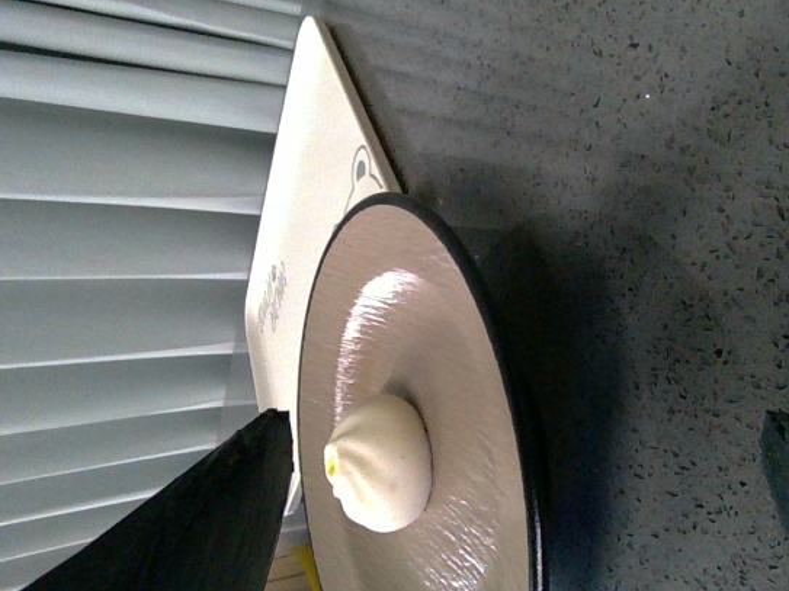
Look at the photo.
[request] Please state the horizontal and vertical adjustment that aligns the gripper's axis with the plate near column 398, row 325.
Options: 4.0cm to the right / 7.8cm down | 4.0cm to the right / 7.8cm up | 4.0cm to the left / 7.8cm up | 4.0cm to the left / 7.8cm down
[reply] 4.0cm to the left / 7.8cm down
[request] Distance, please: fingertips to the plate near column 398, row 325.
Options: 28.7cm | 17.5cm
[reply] 17.5cm
